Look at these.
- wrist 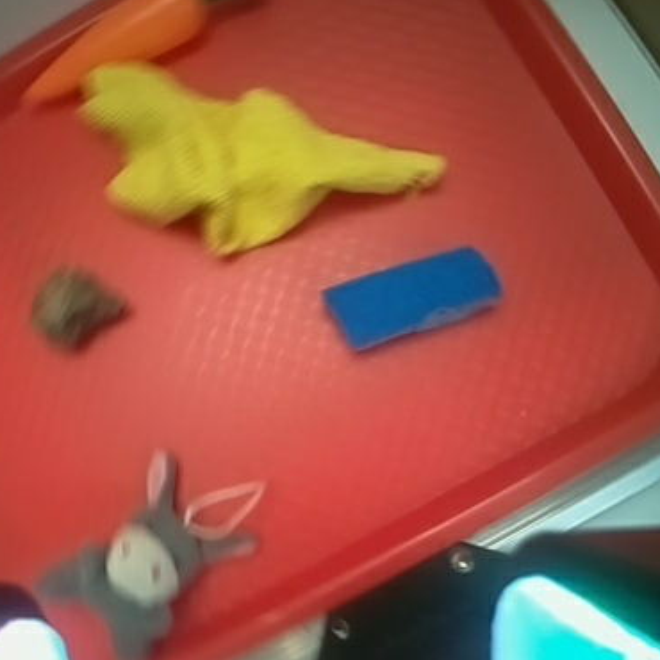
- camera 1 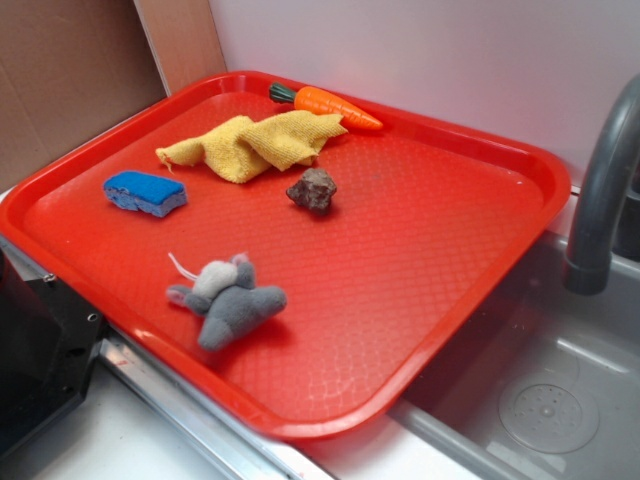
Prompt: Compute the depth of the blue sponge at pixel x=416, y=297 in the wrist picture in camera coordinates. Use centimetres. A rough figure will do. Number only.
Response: 25

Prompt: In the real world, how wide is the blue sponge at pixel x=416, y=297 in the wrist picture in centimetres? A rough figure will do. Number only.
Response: 3

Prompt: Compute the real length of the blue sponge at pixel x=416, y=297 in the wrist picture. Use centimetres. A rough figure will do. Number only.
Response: 7

